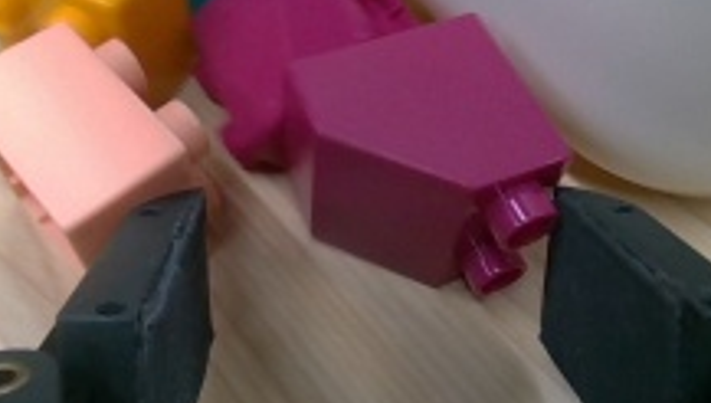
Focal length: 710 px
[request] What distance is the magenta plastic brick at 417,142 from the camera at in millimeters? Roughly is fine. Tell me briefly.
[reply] I'd estimate 87 mm.
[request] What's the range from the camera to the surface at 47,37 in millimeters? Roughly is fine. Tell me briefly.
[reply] About 106 mm.
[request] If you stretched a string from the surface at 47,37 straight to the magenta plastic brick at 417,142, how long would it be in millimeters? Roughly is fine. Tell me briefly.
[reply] Somewhere around 61 mm.
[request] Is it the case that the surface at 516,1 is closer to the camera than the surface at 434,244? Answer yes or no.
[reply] no
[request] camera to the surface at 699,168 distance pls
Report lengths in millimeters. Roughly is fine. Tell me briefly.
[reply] Its depth is about 119 mm.
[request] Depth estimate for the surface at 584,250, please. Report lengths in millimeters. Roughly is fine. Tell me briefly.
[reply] Roughly 85 mm.
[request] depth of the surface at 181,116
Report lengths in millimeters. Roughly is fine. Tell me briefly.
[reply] About 113 mm from the camera.
